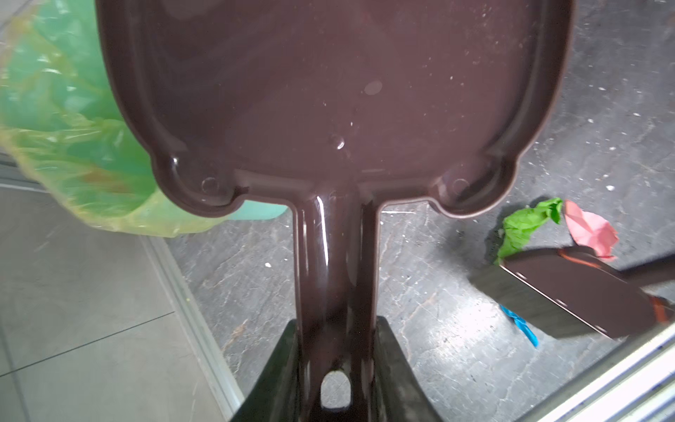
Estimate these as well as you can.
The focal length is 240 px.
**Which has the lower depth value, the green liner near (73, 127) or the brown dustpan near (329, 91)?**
the brown dustpan

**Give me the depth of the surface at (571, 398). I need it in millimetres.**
Close to 321 mm.

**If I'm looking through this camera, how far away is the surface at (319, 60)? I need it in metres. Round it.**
Its depth is about 0.09 m.

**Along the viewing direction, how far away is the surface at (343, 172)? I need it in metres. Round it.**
Depth: 0.09 m.

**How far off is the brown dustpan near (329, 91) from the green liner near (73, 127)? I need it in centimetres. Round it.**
Roughly 27 cm in a straight line.

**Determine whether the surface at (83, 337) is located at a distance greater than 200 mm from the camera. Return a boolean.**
True

